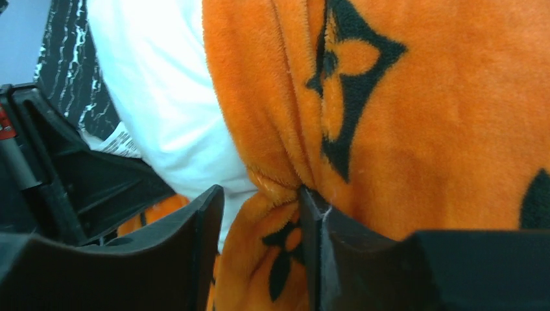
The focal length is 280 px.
**Question:** The distance from the gripper fingertips to the white pillow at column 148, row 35 is what? Give it in cm. Number only.
**Answer:** 9.5

**Question:** Estimate the left/right move needed to align the gripper with the orange plush at column 384, row 94. Give it in cm.
**Answer:** right: 4.6

